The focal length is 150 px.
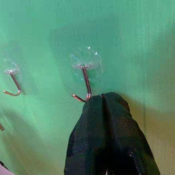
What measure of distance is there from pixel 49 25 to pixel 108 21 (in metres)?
0.043

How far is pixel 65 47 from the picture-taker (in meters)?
0.104

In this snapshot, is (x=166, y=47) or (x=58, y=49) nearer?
(x=166, y=47)

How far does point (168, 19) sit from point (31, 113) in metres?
0.163

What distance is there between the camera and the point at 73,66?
0.108 metres

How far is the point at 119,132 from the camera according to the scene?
0.211ft

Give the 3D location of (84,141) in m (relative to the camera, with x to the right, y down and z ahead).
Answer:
(-0.001, 0.022, 0.062)

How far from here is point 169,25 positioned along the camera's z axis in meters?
0.069

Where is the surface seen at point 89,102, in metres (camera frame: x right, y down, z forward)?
(0.001, 0.009, 0.091)

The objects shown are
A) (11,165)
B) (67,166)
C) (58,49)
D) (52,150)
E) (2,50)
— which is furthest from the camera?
(11,165)

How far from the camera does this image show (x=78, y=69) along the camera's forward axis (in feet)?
0.351

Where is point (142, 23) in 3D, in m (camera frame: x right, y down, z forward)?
(0.028, -0.033, 0.074)

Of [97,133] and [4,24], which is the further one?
[4,24]

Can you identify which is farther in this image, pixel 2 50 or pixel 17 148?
pixel 17 148

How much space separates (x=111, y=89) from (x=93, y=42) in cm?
3.5

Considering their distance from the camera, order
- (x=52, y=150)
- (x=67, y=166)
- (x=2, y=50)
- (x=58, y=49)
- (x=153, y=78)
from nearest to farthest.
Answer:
(x=67, y=166) < (x=153, y=78) < (x=58, y=49) < (x=2, y=50) < (x=52, y=150)

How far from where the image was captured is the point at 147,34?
7.6 cm

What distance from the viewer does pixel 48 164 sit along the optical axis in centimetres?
23.4

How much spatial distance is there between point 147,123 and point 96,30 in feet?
0.233

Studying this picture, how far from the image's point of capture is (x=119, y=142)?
2.40 inches

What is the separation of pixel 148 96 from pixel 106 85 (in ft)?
0.093

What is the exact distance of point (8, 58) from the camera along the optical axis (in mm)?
143
